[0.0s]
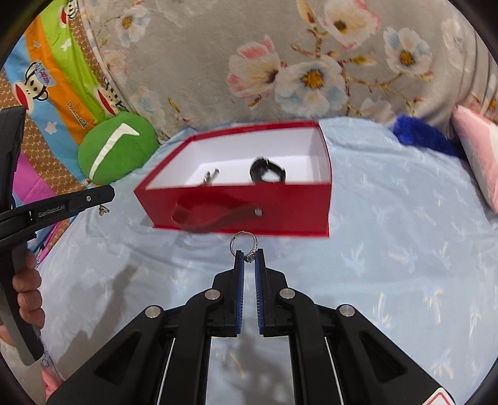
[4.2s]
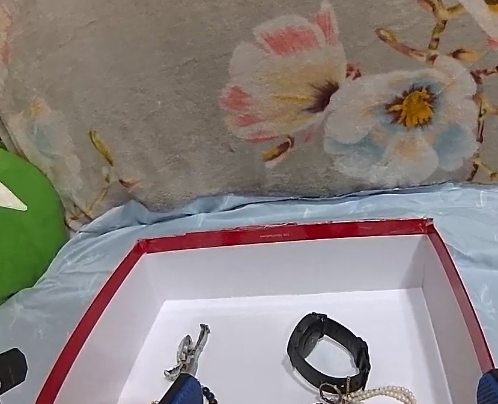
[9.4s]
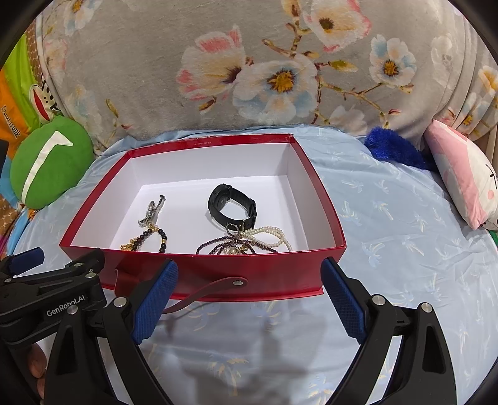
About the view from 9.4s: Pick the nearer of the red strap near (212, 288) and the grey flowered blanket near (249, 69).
The red strap.
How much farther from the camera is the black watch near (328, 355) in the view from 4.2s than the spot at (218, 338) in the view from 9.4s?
14.9 cm.
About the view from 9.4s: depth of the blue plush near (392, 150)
Around 38.3 cm.
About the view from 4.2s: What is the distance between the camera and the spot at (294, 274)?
Around 40.0 cm.
